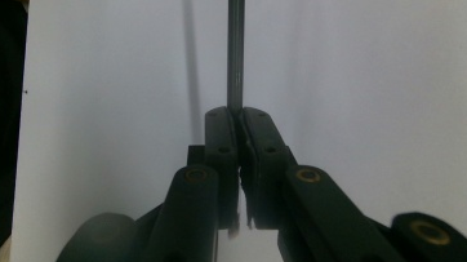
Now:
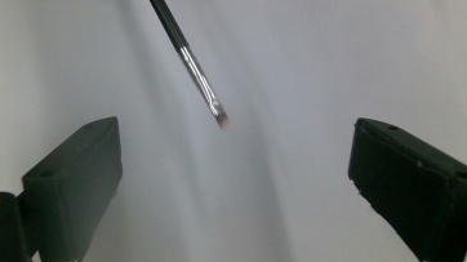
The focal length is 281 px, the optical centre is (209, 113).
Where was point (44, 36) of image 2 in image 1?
[87, 21]
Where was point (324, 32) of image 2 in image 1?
[371, 45]
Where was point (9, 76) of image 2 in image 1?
[51, 58]
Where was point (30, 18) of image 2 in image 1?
[74, 1]
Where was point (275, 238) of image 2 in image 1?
hidden
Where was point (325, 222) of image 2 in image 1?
hidden
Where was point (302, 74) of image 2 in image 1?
[343, 86]
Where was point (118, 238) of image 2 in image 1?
hidden
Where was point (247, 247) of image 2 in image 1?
[266, 251]
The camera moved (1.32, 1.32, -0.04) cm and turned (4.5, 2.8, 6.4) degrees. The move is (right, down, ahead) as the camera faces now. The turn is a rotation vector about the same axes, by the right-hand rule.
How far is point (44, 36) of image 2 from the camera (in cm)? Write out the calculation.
Same point in image 1: (87, 21)
Lens distortion: small
Without the rotation = (87, 21) rotated by (-4.5, -2.8, -6.4) degrees = (65, 58)
Disparity in y = 58 - 36 = 22 px
Pixels from centre = 58 - 113 = -55 px
Depth = (focal length × move down - pixels from centre × move ahead) / disparity = (281 × 1.32 - (-55) × (-0.04)) / 22 = (370.92 - 2.2) / 22 = 368.72 / 22 = 16.8 cm
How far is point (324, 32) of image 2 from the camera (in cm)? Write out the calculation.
Same point in image 1: (371, 45)
Lens distortion: small
Without the rotation = (371, 45) rotated by (-4.5, -2.8, -6.4) degrees = (344, 53)
Disparity in y = 53 - 32 = 21 px
Pixels from centre = 53 - 113 = -60 px
Depth = (focal length × move down - pixels from centre × move ahead) / disparity = (281 × 1.32 - (-60) × (-0.04)) / 21 = (370.92 - 2.4) / 21 = 368.52 / 21 = 17.5 cm
